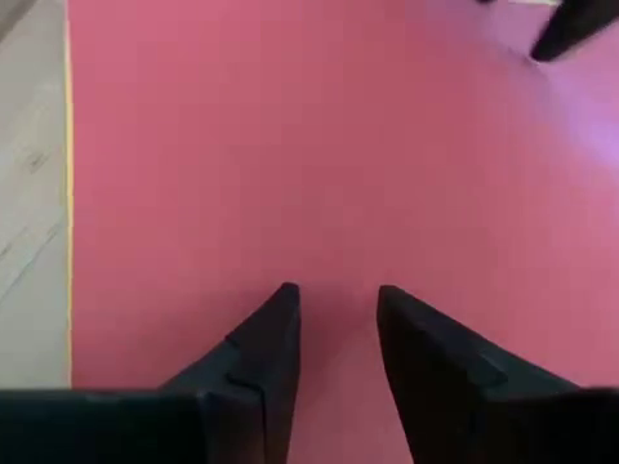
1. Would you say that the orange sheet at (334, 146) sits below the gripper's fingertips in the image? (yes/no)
no
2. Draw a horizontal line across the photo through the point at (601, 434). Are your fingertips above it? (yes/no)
yes
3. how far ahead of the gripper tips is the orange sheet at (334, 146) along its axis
around 43 mm
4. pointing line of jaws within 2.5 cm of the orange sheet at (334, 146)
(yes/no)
no
